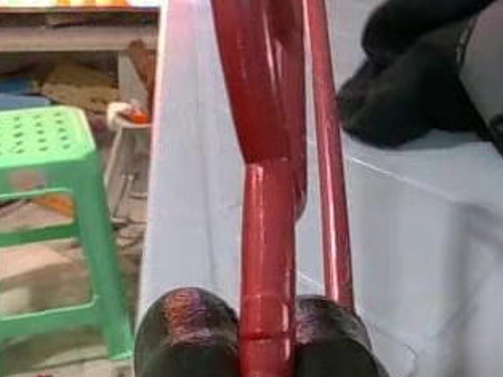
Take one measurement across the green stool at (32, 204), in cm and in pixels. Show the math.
Actual span ≈ 40.3 cm
Opposite edges: (22, 111), (46, 330)
Apparent span = √((46 - 22)² + (330 - 111)²) = 220 px
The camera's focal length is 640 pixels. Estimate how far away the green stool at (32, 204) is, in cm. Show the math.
Depth = focal length × actual span / apparent span = 640 × 40.3 / 220 = 117.2 cm
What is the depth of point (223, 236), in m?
0.282
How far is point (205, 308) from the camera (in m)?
0.090
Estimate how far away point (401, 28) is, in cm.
42.0
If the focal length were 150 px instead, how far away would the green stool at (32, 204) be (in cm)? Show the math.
Depth = focal length × actual span / apparent span = 150 × 40.3 / 220 = 27.5 cm
